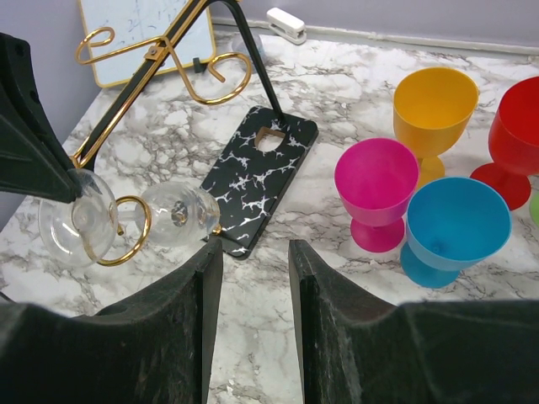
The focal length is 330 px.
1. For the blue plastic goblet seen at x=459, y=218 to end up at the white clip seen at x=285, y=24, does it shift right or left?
left
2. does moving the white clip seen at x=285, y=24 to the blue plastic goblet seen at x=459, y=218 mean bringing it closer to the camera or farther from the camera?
closer
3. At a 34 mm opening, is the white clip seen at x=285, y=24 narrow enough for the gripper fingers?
nope
